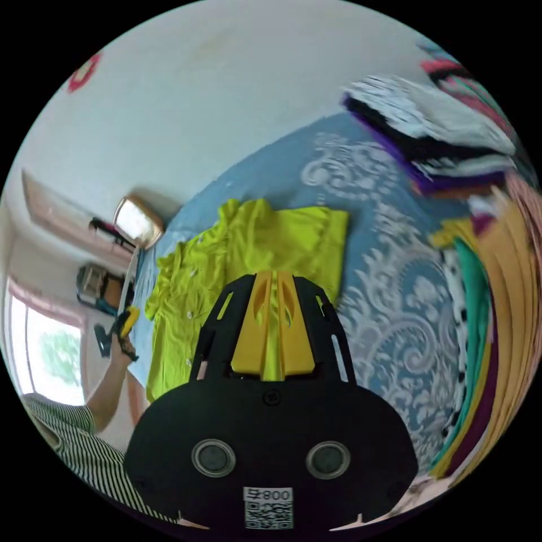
The point at (271, 262) — depth?
Options: 29.9 cm | 58.6 cm
-> 29.9 cm
I want to know how far the point at (228, 161) is from the camera.
Options: 85.7 cm | 58.8 cm
-> 58.8 cm
which of the point at (394, 311) and the point at (180, 340) does the camera see from farther away
Options: the point at (180, 340) | the point at (394, 311)
-> the point at (180, 340)
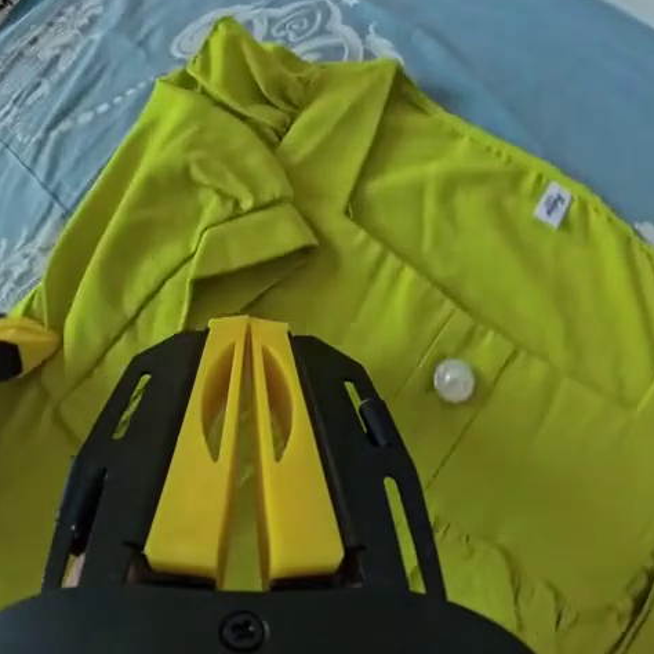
The point at (117, 250) — depth?
Options: 38.7 cm | 20.7 cm
-> 20.7 cm
I want to know how far the point at (478, 593) is from the camera.
Options: 26.8 cm | 16.5 cm | 43.5 cm | 70.5 cm
-> 16.5 cm
which of the point at (496, 420) and the point at (456, 231) does the camera see from farther away
Options: the point at (456, 231) | the point at (496, 420)
-> the point at (456, 231)
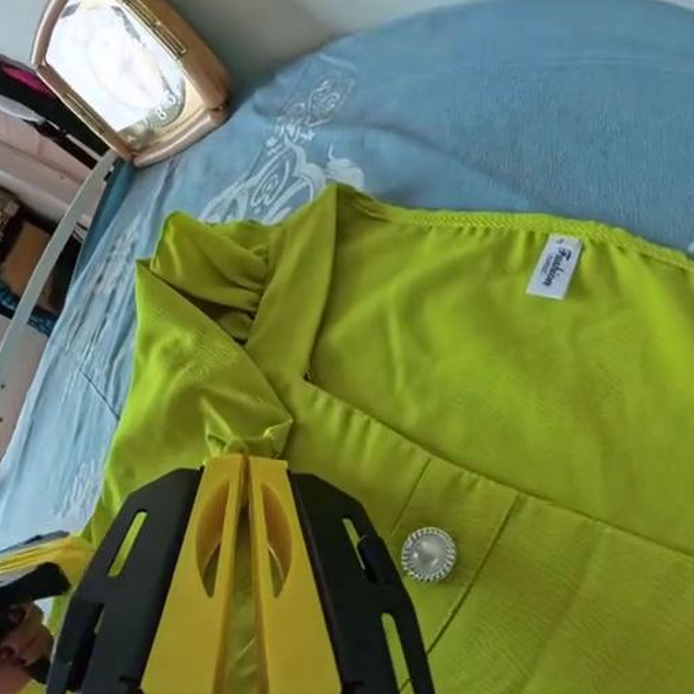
The point at (468, 550) — depth?
Options: 13.0 cm | 6.2 cm
-> 13.0 cm
I want to know how far the point at (260, 158) is from the camera.
Options: 75.2 cm | 41.4 cm
-> 41.4 cm
which of the point at (219, 175) and the point at (73, 482) does the camera see from farther away
Options: the point at (73, 482) | the point at (219, 175)
-> the point at (219, 175)
